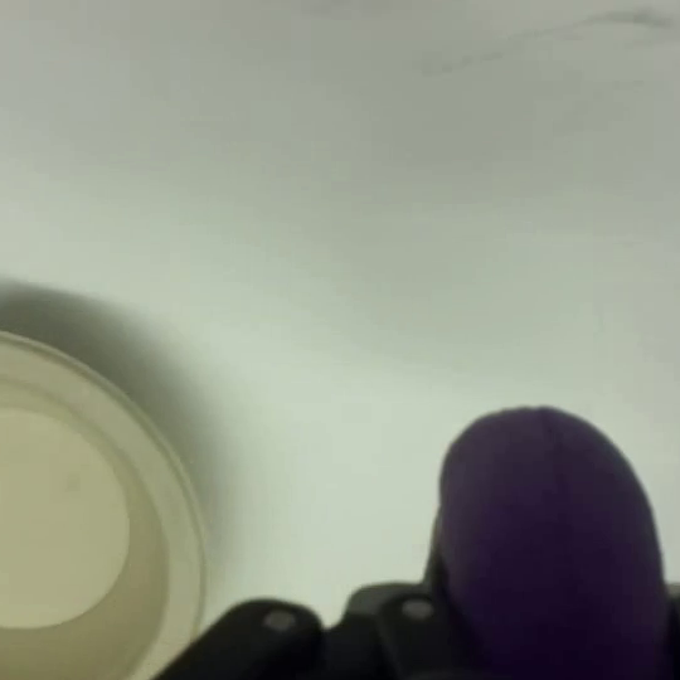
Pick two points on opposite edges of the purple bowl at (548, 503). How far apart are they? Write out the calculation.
Actual span ≈ 3.1 cm
Opposite edges: (453, 605), (662, 575)
Span in pixels = sqrt((662 - 453)^2 + (605 - 575)^2) = 211 px
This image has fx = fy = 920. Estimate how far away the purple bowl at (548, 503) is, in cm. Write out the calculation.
Distance = focal length * actual span / span in pixels = 920 * 3.1 / 211 = 13.5 cm
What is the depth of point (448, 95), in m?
0.289
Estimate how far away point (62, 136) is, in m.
0.298
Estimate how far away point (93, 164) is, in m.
0.301
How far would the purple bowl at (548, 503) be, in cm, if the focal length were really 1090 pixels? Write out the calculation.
Distance = focal length * actual span / span in pixels = 1090 * 3.1 / 211 = 16.0 cm
